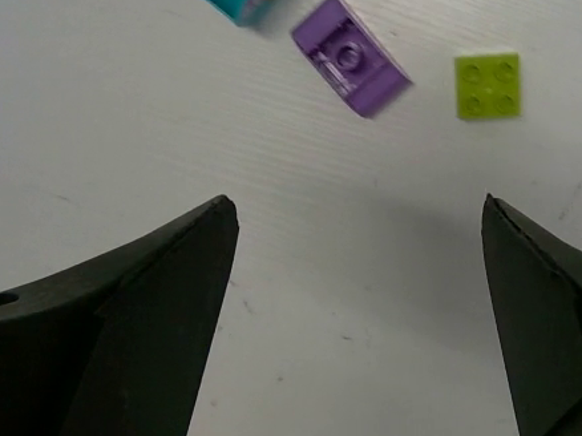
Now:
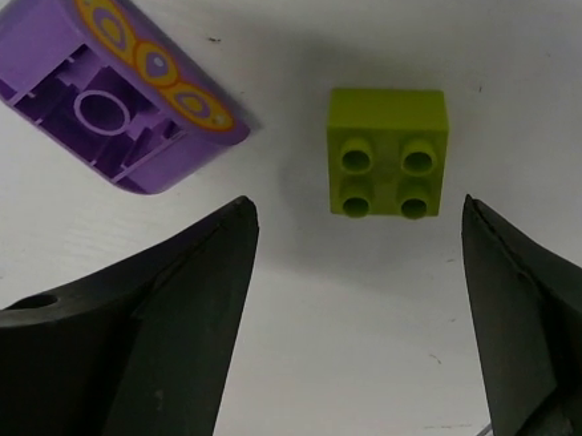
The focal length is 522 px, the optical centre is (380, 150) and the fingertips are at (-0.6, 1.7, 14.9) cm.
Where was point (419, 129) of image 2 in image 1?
[504, 56]
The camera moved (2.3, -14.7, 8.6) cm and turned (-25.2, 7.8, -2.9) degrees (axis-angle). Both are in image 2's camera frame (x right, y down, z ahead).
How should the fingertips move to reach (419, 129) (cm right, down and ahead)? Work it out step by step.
In image 1: (504, 56)
Lens distortion: small
Without the rotation = (504, 56) rotated by (25.2, -7.8, 2.9) degrees = (459, -208)
Disparity in y = -208 - 129 = -337 px
Pixels from centre = -208 - 150 = -358 px
Depth = (focal length × move down - pixels from centre × move ahead) / disparity = (522 × (-14.7) - (-358) × 8.6) / (-337) = (-7673.4 - (-3078.8)) / (-337) = -4594.6 / (-337) = 13.6 cm
Right of the camera = (x - centre x) × depth / focal length = (419 - 380) × 13.6 / 522 = 1.0 cm
Down from the camera = (y - centre y) × depth / focal length = (129 - 150) × 13.6 / 522 = -0.5 cm
Offset = (right, down, depth) - fingertips = (1.0, -0.5, 13.6) - (-0.6, 1.7, 14.9) = (1.6, -2.2, -1.3) cm
Would closing now pinch that exact spot? no
